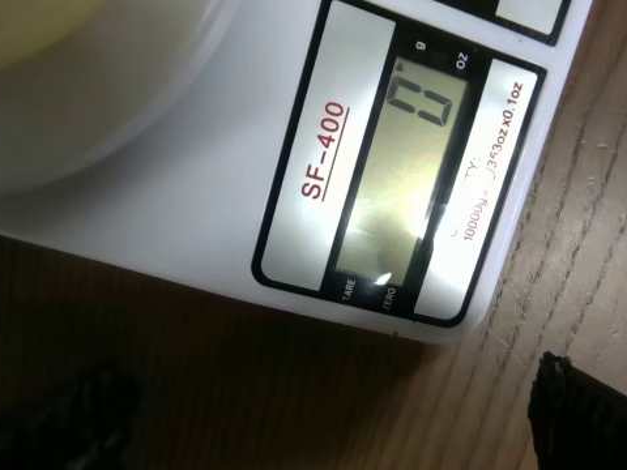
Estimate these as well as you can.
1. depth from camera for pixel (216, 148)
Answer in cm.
9.7 cm
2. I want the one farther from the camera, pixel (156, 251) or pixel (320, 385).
pixel (320, 385)
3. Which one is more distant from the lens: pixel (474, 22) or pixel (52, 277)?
pixel (52, 277)
